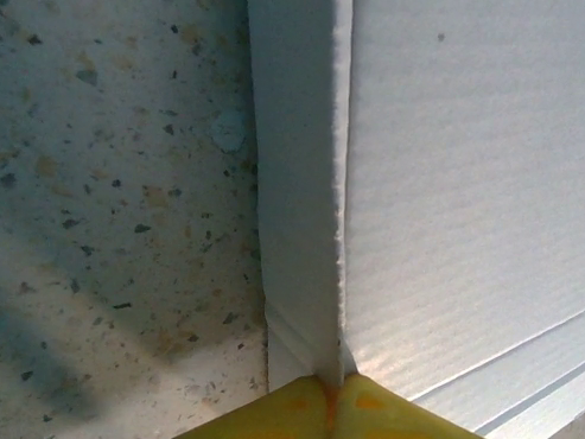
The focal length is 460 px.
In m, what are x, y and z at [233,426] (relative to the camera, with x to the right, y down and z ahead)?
(-0.009, 0.032, 0.070)

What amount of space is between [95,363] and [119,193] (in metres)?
0.033

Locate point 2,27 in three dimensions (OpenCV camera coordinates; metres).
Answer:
(-0.039, -0.026, 0.066)

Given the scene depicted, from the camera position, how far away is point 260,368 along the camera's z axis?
11.2 cm

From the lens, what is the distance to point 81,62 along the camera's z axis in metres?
0.073

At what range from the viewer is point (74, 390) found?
8.6 cm

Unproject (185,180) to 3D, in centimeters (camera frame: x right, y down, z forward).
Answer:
(-2.0, -0.7, 8.8)

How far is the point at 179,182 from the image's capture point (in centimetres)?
8.7

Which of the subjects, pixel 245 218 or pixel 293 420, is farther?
pixel 245 218

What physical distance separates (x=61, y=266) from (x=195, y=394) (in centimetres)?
4.3

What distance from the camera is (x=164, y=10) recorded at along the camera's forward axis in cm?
7.7

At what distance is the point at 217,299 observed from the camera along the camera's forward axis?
0.326 feet

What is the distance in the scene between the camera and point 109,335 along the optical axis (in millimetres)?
87

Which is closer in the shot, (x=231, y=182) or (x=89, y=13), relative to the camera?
(x=89, y=13)

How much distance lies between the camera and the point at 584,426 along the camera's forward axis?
321mm

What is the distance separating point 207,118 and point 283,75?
0.64 inches

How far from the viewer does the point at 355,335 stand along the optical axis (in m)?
0.088

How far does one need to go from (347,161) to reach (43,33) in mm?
48

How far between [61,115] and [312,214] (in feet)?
0.142
